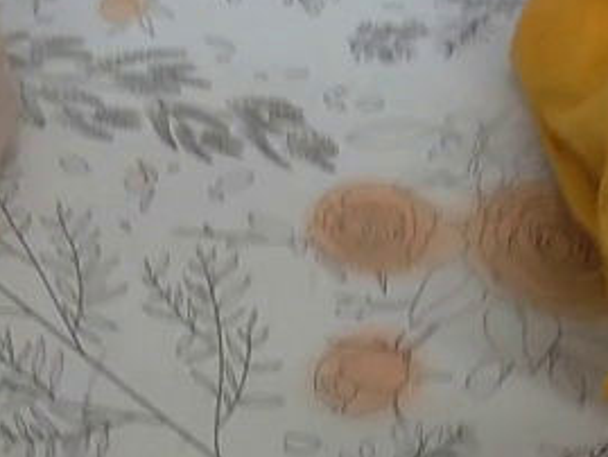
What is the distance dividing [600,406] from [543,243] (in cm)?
4.1

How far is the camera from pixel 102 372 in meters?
0.179

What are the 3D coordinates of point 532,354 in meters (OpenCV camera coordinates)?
(0.046, 0.026, 0.188)

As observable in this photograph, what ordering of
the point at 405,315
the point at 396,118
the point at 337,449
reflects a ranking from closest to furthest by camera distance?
the point at 337,449 → the point at 405,315 → the point at 396,118

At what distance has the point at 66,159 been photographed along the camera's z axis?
21.8 cm

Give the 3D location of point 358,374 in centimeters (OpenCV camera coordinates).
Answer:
(1.1, 3.0, 18.2)

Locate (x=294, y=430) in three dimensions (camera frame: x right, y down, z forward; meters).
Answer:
(-0.002, 0.040, 0.173)

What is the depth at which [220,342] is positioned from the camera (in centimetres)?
18.6

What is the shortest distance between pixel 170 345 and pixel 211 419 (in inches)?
0.78

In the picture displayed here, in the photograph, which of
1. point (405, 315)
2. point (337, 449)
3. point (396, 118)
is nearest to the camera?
point (337, 449)

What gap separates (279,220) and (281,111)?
0.118 feet

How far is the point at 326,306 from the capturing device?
19.3cm

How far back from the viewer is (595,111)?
0.190 meters

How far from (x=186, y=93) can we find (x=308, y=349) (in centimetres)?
8.4

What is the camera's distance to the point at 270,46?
248 mm

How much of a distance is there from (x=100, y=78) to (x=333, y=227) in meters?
0.079

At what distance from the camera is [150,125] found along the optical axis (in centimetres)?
22.7

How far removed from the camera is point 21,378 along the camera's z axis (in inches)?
6.97

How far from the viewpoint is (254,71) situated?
24.1cm

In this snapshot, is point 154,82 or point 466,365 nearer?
point 466,365

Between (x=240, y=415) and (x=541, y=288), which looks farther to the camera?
(x=541, y=288)

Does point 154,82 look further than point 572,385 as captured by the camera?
Yes

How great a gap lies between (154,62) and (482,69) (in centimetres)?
8.6
